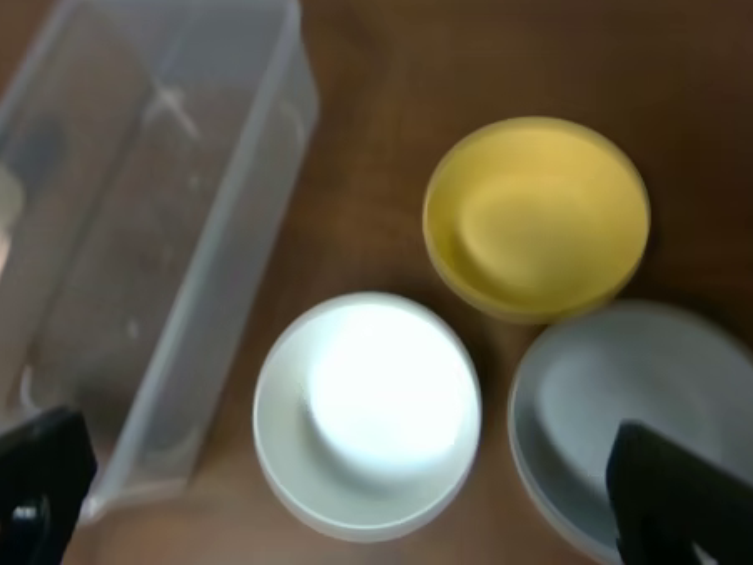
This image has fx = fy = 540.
If the end effector travels 10 cm straight along where it's pointed, does it stop short of the yellow bowl @ x=535, y=216?

yes

How far forward must the end effector still travel before its fingertips draw even with the white bowl @ x=368, y=397? Give it in cm. Leave out the unit.

19.3

left or right of the gripper, the yellow bowl @ x=535, y=216?

right

